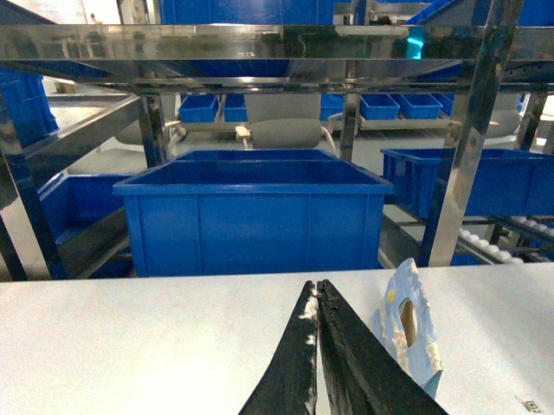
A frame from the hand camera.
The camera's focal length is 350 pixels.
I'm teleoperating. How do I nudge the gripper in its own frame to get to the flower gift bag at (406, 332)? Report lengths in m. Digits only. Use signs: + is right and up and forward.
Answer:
[0.095, -0.169, 0.130]
